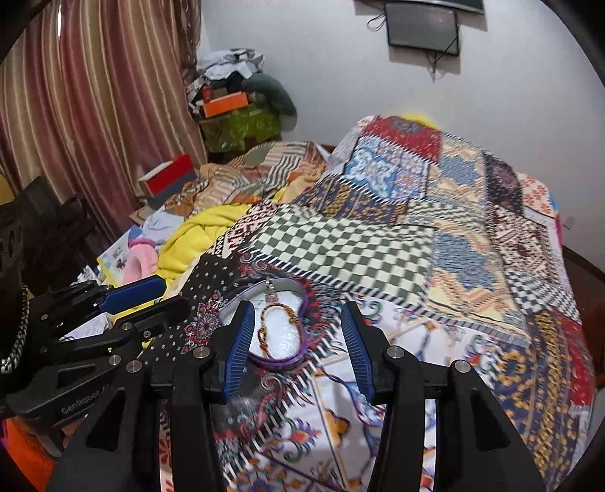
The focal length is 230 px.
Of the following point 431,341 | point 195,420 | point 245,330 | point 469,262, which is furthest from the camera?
point 469,262

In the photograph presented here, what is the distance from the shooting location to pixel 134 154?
1.258 meters

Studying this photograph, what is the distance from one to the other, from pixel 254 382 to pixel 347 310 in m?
0.160

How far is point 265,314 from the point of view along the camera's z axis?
9.69 inches

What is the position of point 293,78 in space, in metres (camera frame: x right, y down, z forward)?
(-0.010, -1.186, 1.304)

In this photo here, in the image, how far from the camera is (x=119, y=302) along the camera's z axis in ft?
0.438

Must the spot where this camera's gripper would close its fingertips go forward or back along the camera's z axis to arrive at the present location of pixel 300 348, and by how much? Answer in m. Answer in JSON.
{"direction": "forward", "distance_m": 0.079}

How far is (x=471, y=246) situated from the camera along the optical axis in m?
0.309

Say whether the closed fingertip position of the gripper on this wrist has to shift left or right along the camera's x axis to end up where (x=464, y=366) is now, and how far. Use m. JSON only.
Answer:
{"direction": "right", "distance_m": 0.060}

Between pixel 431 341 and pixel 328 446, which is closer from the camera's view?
pixel 328 446

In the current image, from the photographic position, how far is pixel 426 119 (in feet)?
3.434

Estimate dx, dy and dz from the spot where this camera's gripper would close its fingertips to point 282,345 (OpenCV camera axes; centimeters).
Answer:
(-1.4, 5.8, 8.8)

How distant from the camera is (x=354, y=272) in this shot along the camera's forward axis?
0.273 metres

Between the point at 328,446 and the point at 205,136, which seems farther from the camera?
the point at 205,136

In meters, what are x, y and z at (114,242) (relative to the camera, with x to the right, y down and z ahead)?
(-1.347, -0.058, 1.355)

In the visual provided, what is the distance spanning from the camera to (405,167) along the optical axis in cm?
53.6

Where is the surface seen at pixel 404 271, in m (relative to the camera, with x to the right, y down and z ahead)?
(0.131, 0.026, 0.259)

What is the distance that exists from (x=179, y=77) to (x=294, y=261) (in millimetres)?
1795

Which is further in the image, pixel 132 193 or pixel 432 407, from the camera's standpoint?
pixel 132 193

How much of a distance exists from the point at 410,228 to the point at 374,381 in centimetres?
35.4

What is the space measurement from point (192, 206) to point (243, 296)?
0.614m

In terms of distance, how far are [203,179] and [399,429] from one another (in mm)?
993

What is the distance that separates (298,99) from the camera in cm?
141.1

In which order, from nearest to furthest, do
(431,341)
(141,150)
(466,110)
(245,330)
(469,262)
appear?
1. (245,330)
2. (431,341)
3. (469,262)
4. (466,110)
5. (141,150)

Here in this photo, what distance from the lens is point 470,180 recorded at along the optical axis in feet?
1.554

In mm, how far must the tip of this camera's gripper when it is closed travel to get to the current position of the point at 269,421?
139

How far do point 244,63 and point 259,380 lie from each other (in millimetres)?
1651
